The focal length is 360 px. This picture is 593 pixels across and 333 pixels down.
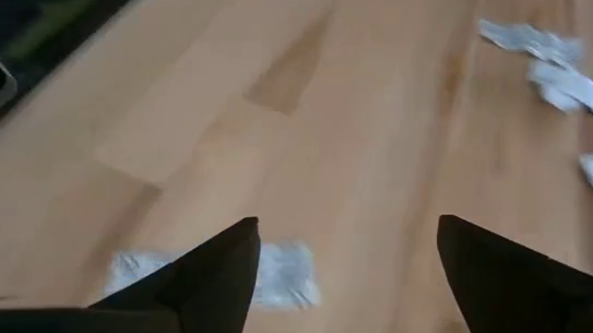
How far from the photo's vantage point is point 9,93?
190 millimetres

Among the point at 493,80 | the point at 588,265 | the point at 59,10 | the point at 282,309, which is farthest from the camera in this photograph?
the point at 493,80

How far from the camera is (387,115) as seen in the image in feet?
0.720

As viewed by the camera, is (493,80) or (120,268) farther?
(493,80)

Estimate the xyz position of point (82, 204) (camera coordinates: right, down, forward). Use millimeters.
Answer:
(-100, 18, 173)

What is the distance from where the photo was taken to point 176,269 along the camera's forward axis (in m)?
0.072

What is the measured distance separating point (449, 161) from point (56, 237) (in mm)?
205

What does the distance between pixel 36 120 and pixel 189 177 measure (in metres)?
0.086

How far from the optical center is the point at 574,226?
0.628ft

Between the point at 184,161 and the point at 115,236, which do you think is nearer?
the point at 115,236

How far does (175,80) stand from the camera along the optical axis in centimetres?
21.7

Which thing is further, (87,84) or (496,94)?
(496,94)

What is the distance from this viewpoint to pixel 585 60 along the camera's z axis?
0.268 metres

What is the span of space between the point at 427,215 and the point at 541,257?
0.115m

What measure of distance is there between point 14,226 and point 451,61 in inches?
10.72

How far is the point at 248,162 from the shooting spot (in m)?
0.193

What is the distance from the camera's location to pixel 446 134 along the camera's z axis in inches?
8.50

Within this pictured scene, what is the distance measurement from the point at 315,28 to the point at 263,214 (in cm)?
14.5

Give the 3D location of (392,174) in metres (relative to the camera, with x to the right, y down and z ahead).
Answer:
(0.055, 0.004, 0.198)

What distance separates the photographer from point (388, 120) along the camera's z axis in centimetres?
21.7

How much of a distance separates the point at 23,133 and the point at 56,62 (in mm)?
50

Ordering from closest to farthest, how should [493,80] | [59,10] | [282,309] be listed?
[282,309] → [59,10] → [493,80]

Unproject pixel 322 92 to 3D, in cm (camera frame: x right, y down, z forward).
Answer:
(1.7, -4.7, 22.3)
